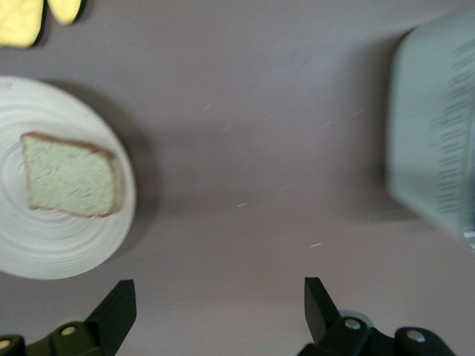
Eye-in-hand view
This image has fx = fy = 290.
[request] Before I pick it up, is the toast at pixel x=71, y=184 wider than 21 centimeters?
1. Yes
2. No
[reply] 2. No
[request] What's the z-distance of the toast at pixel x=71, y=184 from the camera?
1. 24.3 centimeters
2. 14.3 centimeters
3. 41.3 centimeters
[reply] 3. 41.3 centimeters
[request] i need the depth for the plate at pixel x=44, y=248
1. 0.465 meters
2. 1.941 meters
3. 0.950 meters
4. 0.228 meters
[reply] 1. 0.465 meters
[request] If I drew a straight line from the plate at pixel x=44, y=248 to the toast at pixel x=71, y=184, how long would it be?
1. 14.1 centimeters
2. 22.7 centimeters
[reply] 1. 14.1 centimeters
